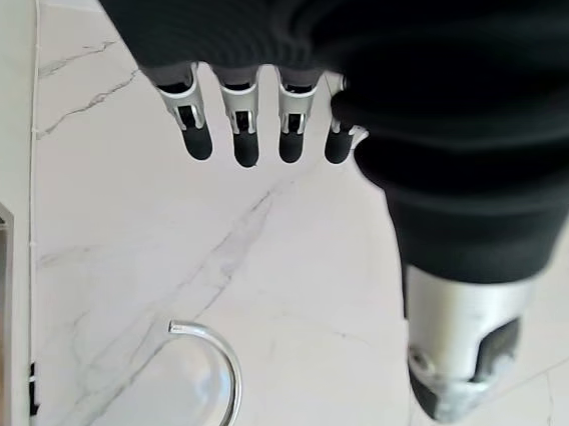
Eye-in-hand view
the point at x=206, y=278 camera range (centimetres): 64
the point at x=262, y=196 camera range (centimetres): 75
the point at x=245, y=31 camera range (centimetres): 7
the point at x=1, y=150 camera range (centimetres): 49
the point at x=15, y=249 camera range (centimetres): 50
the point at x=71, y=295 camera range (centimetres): 56
